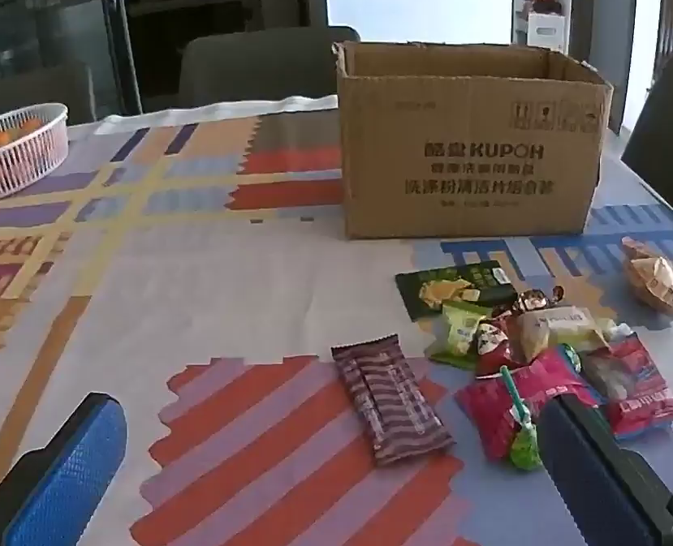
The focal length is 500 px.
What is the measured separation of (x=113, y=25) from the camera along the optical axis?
150.4 centimetres

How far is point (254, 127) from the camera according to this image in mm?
725

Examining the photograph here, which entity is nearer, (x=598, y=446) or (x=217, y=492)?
(x=598, y=446)

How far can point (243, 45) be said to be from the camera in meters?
0.912

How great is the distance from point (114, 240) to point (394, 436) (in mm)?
351

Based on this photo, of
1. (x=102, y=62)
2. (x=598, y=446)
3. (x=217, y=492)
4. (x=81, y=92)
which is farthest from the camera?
(x=102, y=62)

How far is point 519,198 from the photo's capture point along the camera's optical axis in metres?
0.415

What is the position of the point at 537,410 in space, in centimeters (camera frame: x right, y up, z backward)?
(11.0, -7.7, -25.3)

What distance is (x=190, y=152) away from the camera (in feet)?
2.170

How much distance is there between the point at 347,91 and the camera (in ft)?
1.197

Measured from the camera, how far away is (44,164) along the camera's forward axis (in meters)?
0.633

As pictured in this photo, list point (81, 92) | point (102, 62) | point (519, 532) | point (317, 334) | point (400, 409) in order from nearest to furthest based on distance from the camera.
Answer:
1. point (519, 532)
2. point (400, 409)
3. point (317, 334)
4. point (81, 92)
5. point (102, 62)

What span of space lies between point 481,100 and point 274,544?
337 millimetres

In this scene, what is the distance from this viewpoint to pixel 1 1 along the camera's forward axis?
141.7cm

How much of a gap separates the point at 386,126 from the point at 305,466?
0.258 metres

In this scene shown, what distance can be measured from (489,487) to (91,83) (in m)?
0.994

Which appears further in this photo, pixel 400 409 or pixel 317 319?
pixel 317 319

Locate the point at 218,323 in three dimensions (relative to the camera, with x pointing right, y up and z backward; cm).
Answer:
(-8.8, -3.8, -36.7)

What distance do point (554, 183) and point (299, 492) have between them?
326mm

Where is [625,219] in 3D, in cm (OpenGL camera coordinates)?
(30.3, 5.4, -45.9)

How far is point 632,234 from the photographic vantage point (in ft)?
1.439

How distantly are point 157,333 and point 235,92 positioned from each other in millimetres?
694
